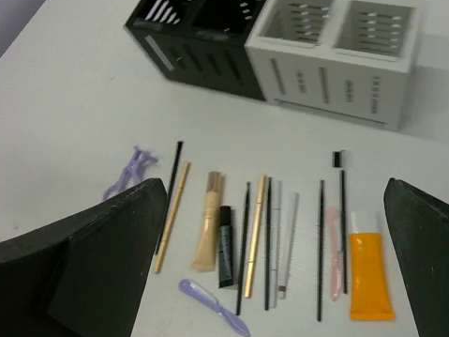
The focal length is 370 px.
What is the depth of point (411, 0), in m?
0.42
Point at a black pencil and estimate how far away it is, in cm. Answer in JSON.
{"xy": [247, 197], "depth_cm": 48.5}
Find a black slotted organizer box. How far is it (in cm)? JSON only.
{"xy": [191, 22], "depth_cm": 47.4}
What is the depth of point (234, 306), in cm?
43.0
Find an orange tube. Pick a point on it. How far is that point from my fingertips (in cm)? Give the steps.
Where the fingertips would meet: pixel (272, 186), depth ≈ 14.9 cm
Orange tube: pixel (370, 302), depth ≈ 39.1 cm
Forward = object depth - fingertip depth = 39.1 - 14.9 = 24.2 cm
Right of the fingertips ≈ 10.5 cm
Down from the fingertips ≈ 15.8 cm
Straight-line distance = sqrt(forward^2 + right^2 + down^2) = sqrt(24.2^2 + 10.5^2 + 15.8^2) = 30.7 cm
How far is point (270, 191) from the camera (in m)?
0.48
